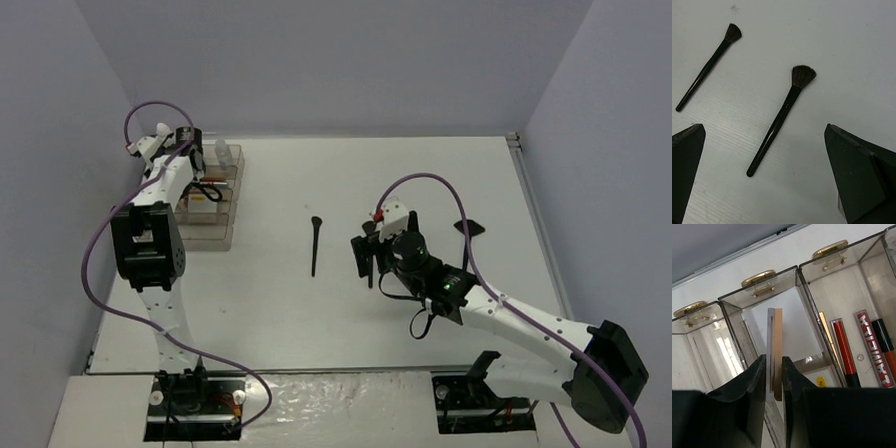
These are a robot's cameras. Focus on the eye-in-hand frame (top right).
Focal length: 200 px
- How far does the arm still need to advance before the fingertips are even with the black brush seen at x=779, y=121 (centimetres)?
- Approx. 8.9 centimetres.
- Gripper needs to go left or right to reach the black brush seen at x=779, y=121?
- Right.
